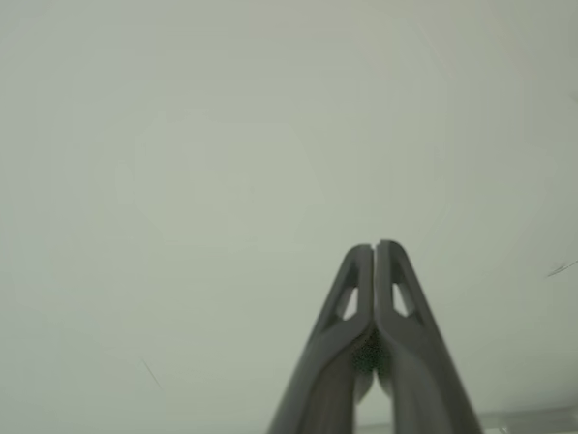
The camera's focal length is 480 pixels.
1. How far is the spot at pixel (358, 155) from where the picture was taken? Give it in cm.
58.4
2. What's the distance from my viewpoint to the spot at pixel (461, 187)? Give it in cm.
60.2
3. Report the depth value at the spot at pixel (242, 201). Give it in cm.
62.8
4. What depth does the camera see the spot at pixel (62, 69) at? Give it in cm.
54.4
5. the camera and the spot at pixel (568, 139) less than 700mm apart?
Yes.
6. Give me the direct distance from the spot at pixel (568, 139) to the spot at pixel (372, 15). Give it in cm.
28.9
